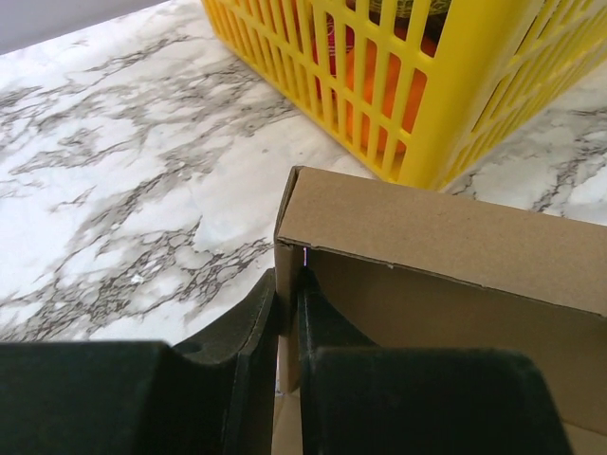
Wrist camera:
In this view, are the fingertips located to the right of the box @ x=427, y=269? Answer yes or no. no
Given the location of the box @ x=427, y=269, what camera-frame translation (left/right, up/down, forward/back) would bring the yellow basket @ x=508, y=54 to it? left 1.8 in, then down 3.0 in, then back 1.8 in
